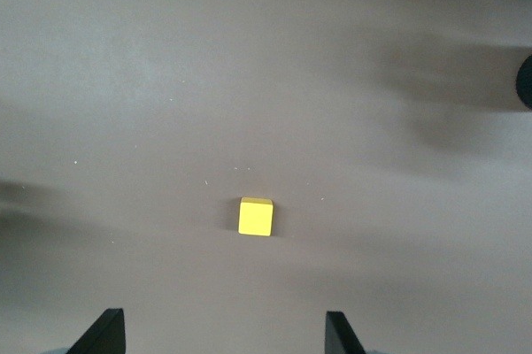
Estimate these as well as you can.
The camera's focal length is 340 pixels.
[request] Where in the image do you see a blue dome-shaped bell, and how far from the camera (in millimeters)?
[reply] I don't see a blue dome-shaped bell.
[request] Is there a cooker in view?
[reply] No
[request] left or right of the jaws: the block near (257, 217)
[reply] Right
